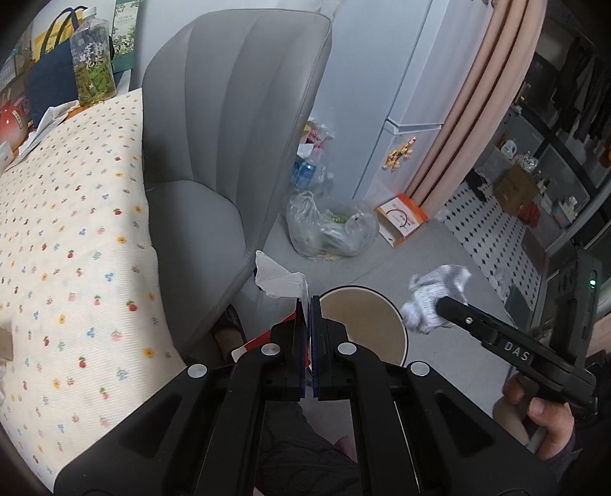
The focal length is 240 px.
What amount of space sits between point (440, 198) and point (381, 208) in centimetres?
35.8

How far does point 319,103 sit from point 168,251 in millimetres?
874

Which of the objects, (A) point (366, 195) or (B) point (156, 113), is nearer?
(B) point (156, 113)

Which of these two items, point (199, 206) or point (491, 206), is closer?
point (199, 206)

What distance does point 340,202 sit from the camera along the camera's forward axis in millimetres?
945

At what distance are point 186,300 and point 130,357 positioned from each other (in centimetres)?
34.0

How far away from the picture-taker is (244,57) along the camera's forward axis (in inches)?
13.74

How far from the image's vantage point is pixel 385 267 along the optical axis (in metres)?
1.075

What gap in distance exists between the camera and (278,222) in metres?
1.104

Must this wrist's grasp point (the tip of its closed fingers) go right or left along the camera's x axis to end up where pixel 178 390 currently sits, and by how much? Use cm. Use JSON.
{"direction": "left", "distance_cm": 3.9}

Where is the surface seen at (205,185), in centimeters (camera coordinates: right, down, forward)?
(-26.7, -15.8, 57.8)

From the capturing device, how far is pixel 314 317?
0.335 ft

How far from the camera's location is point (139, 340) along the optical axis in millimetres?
108

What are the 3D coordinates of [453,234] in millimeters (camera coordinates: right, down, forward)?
(972, -67, 1317)

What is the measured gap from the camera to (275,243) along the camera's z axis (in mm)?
1036

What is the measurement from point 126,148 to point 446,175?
49.47 inches

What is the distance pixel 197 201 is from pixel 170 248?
14.7 cm

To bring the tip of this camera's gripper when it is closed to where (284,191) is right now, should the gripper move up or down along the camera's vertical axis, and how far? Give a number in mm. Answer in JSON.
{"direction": "up", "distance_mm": 125}

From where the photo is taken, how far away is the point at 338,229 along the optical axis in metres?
0.895

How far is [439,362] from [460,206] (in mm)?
1233

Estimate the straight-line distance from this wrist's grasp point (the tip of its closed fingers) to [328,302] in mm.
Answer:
404

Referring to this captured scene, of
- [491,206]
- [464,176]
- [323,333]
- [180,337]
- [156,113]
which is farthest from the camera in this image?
[491,206]

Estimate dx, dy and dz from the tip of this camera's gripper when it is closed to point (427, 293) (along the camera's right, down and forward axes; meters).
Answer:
(0.117, 0.013, 0.069)

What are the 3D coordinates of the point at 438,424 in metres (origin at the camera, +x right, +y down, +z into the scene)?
(0.035, 0.047, 0.040)

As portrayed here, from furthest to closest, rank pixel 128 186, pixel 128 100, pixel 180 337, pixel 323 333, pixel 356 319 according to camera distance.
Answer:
pixel 356 319, pixel 180 337, pixel 128 100, pixel 128 186, pixel 323 333

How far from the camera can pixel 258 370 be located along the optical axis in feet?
0.217

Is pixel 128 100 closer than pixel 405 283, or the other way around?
pixel 128 100
